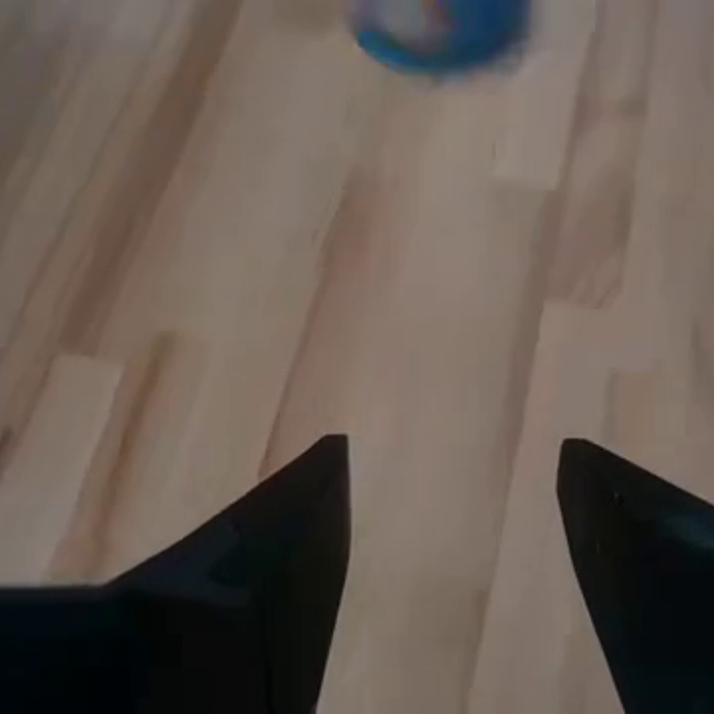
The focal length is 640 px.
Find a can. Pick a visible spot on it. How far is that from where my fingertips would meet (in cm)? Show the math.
Where the fingertips would meet: pixel (468, 475), depth ≈ 11.0 cm
Can: pixel (425, 36), depth ≈ 46.5 cm
Forward = object depth - fingertip depth = 46.5 - 11.0 = 35.5 cm
Right of the fingertips ≈ 0.2 cm
Down from the fingertips ≈ -25.6 cm
Straight-line distance = √(forward² + right² + down²) = √(35.5² + 0.2² + (-25.6)²) = 43.8 cm
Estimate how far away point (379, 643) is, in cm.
34.1
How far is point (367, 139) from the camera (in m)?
0.435
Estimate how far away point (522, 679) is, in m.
0.339
